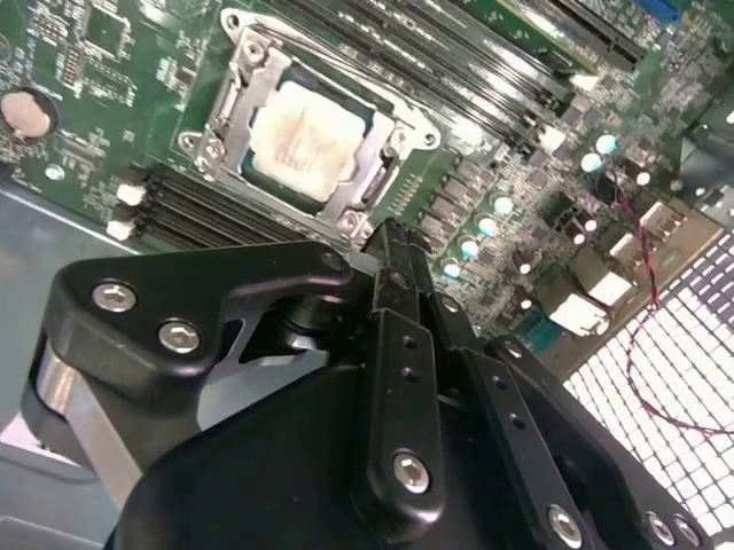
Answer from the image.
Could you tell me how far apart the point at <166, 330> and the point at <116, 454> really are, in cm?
1.8 cm

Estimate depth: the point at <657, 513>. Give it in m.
0.079 m

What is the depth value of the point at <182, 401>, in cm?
6.8 cm

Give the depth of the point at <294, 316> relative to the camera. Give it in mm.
106 mm

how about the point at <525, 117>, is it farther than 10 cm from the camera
yes

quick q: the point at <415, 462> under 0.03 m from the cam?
no

